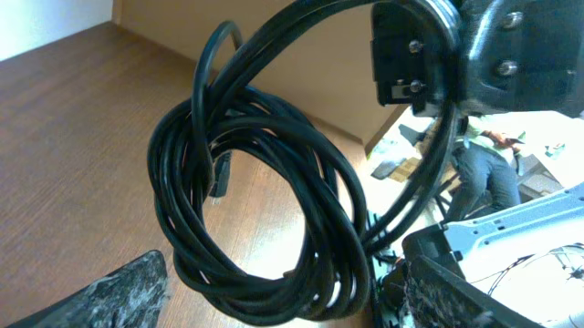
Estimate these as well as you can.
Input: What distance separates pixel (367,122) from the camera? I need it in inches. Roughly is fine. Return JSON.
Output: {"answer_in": 36}
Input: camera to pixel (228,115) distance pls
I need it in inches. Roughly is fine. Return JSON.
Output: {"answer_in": 5}
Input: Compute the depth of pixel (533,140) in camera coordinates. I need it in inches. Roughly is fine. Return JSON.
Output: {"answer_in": 88}
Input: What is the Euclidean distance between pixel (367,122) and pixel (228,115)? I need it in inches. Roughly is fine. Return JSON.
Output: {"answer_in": 33}
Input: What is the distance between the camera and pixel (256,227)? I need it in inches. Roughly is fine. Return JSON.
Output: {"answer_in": 20}
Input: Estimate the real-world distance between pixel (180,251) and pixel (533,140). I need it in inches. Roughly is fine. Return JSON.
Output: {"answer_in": 112}
